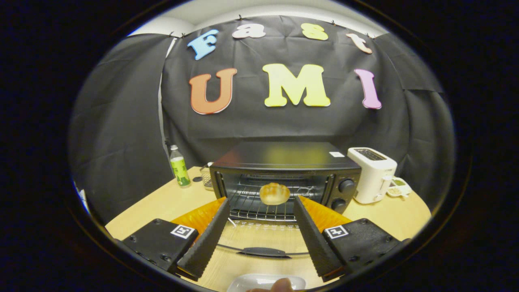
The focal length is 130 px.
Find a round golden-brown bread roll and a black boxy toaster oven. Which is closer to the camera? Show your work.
Round golden-brown bread roll: at (274, 193), depth ≈ 28.2 cm
Black boxy toaster oven: at (286, 174), depth ≈ 23.8 cm
Depths: 23.8 < 28.2
Closer: black boxy toaster oven
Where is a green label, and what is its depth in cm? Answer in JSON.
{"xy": [179, 167], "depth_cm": 42.4}
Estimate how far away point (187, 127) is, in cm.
66.3
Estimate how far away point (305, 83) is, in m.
0.579
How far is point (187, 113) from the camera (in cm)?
64.6
